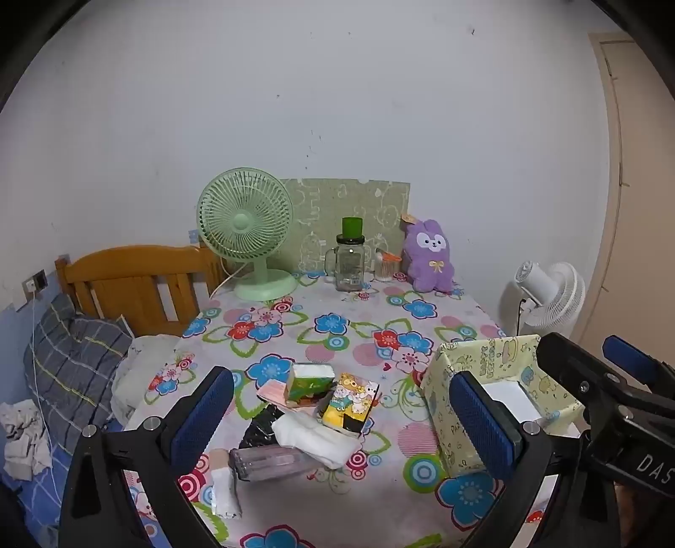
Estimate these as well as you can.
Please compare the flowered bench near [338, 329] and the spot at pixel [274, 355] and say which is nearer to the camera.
The closer one is the spot at pixel [274, 355].
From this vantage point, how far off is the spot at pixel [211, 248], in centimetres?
Somewhere near 53.7 centimetres.
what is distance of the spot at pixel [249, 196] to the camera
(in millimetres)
Its depth is about 478 millimetres.
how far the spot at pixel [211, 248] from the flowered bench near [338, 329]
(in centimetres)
It's about 34.0 centimetres.
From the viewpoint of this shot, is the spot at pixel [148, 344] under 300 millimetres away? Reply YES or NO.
NO.
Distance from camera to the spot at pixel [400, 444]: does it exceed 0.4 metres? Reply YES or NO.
NO.
